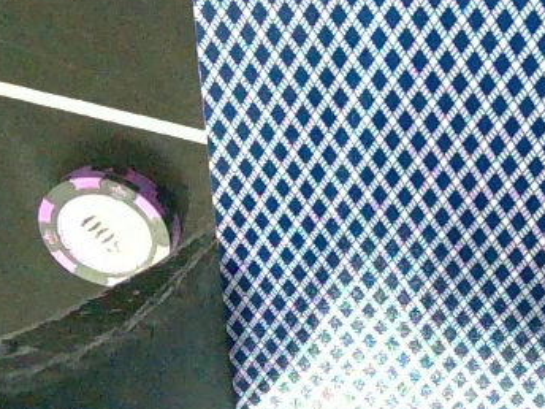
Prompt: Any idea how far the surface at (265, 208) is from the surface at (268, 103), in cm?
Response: Best guess: 1.7cm.

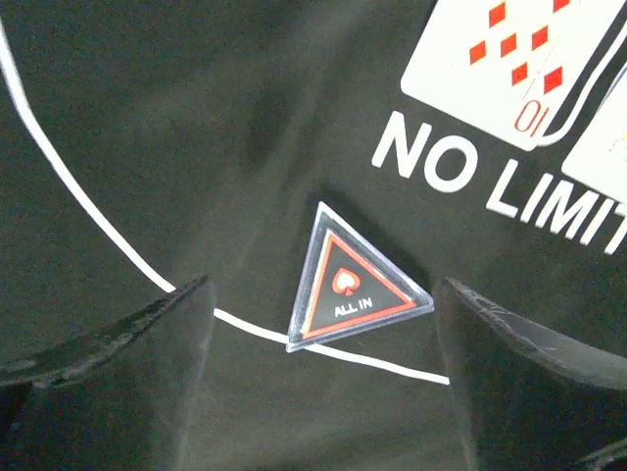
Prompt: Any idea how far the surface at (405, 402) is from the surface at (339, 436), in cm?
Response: Best guess: 4.2cm.

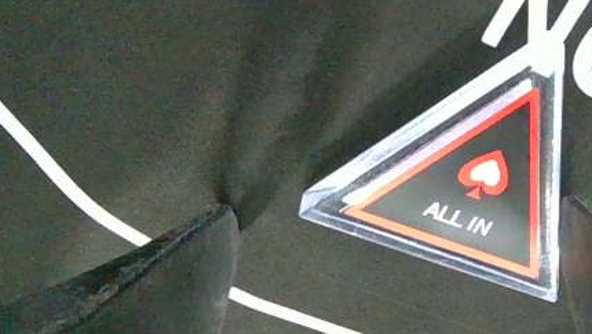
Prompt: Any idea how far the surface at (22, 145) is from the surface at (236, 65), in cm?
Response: Best guess: 5.7cm.

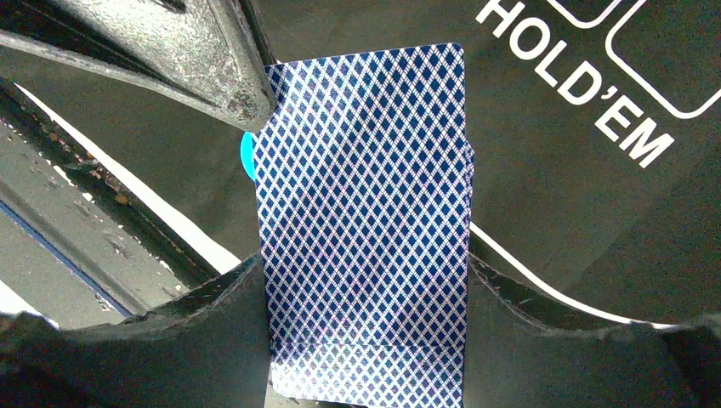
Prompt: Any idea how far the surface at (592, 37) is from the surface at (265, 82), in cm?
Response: Best guess: 19.9cm.

